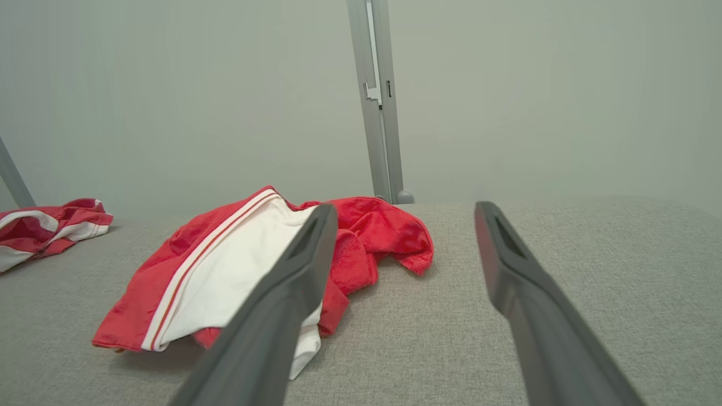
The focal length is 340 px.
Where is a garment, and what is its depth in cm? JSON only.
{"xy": [16, 236], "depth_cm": 41.0}
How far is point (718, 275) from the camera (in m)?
0.309
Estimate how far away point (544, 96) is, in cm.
63.1
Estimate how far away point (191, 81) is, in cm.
68.7
